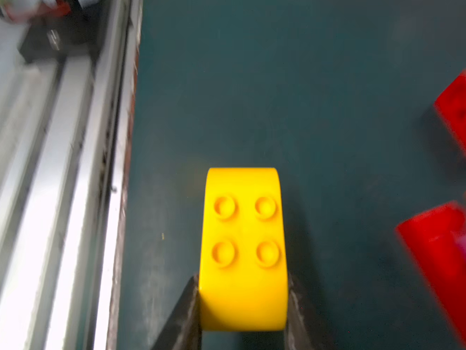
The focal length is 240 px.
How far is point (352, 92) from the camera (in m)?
0.208
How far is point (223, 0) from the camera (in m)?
0.272
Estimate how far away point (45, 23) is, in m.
0.214
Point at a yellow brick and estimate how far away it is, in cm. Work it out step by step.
Position in the image: (242, 269)
Edges: (201, 249), (284, 249)
Span in pixels = 284 - 201 = 83 px
Physical span ≈ 3.1 cm
Distance = focal length * physical span / span in pixels = 240 * 3.1 / 83 = 9.0 cm
